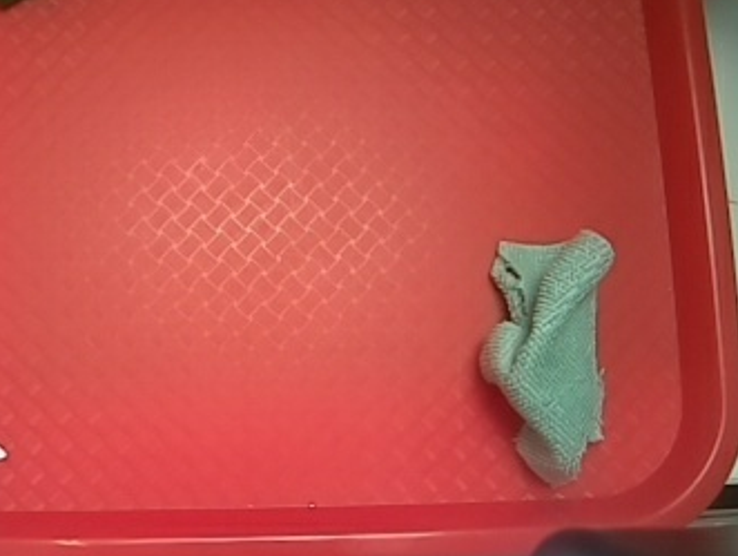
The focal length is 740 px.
From where the picture was taken, the spot at pixel column 482, row 367 is about 12 in away.
The Euclidean distance from the spot at pixel column 5, row 423 to the blue cloth located at column 551, row 349 measures 9 in.
In camera coordinates, the blue cloth located at column 551, row 349 has a depth of 12 in.
The spot at pixel column 5, row 423 lies at roughly 11 in from the camera.
The z-distance from the camera to the spot at pixel column 317, row 103 is 13 in.
In this image, the depth of the spot at pixel column 467, row 16 is roughly 14 in.
Going straight from the spot at pixel column 317, row 103 to the spot at pixel column 467, row 16 covers 3 in.
Seen from the camera, the spot at pixel column 70, row 487 lies at a depth of 11 in.
